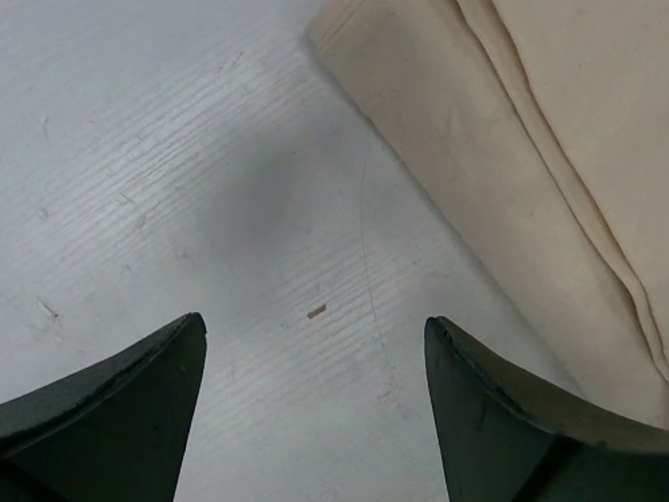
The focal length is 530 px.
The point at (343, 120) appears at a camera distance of 25cm.
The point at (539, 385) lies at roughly 9cm from the camera.
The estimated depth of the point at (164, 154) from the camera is 24cm.
